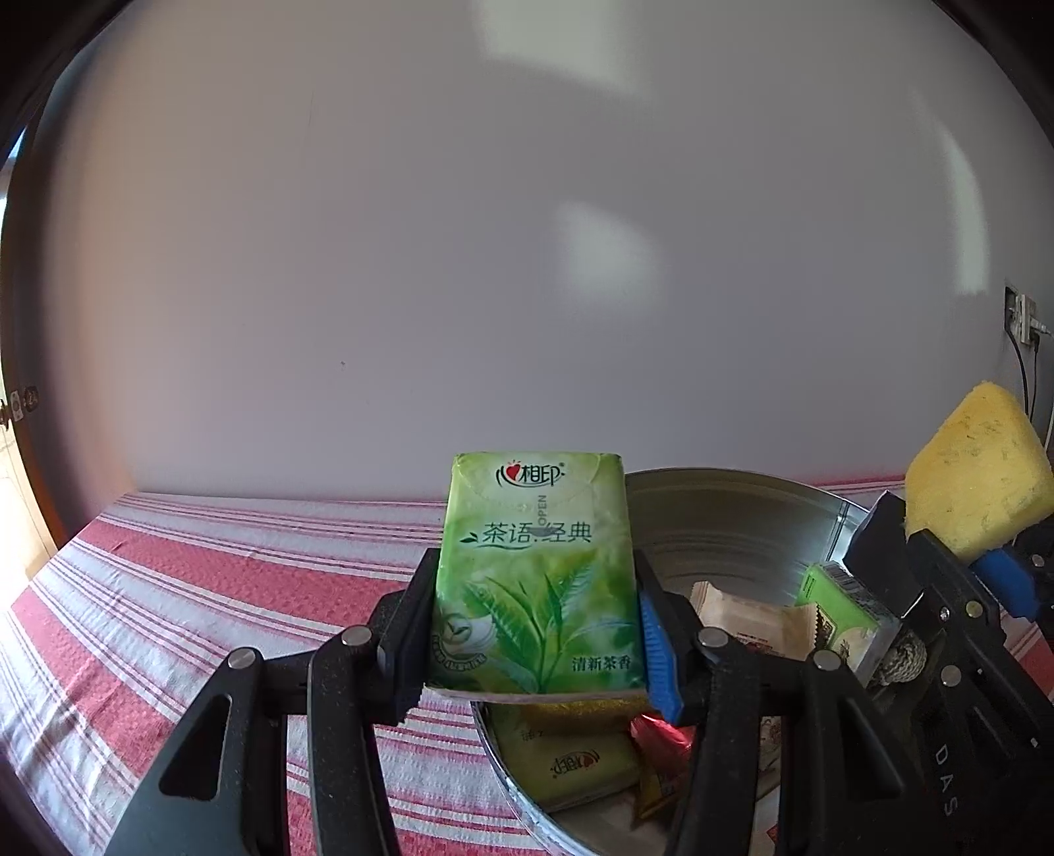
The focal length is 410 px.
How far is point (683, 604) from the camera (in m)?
0.086
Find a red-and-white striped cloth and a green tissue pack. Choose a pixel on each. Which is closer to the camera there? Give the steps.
Red-and-white striped cloth: at (218, 580), depth ≈ 25.4 cm
Green tissue pack: at (537, 567), depth ≈ 9.4 cm
Comparison: 9.4 < 25.4
Answer: green tissue pack
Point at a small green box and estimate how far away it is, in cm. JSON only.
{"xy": [844, 610], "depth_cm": 14.0}
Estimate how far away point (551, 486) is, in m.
0.108
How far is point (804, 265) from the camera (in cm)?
27.0
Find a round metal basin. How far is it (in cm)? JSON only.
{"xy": [738, 521], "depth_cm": 25.6}
